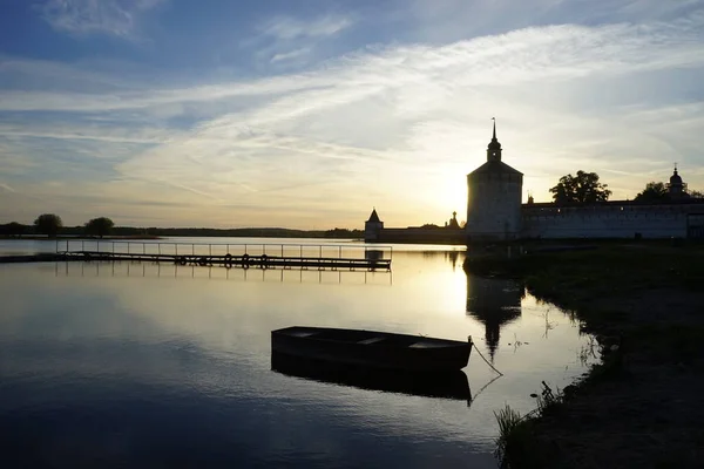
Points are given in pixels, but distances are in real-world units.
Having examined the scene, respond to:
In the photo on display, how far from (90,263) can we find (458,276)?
4202 cm

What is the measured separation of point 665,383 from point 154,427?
32.6 ft

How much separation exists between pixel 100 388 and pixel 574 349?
13.0 m

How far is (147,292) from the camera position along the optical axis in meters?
38.1

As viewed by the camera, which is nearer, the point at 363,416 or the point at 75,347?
the point at 363,416

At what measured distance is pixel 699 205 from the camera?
236 ft

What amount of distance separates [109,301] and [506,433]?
27.6 m

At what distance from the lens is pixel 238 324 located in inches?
992

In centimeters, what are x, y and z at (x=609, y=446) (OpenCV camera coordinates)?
(372, 306, 902)

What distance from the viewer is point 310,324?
25.6m

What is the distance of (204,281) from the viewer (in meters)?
46.8

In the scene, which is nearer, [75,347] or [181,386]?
[181,386]

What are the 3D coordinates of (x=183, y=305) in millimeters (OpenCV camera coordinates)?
(-8456, 3565, 31391)

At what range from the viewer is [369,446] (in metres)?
10.9

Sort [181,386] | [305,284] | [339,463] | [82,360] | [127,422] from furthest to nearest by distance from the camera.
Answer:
1. [305,284]
2. [82,360]
3. [181,386]
4. [127,422]
5. [339,463]

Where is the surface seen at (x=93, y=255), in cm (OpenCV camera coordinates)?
(-3172, 252, 7662)

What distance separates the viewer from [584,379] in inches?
557

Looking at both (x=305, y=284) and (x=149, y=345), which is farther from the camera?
(x=305, y=284)

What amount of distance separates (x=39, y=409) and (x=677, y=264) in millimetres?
32013

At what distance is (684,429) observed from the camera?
946cm

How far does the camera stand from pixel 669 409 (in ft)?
34.7

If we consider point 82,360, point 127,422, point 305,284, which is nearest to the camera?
point 127,422

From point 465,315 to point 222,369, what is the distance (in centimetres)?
1396
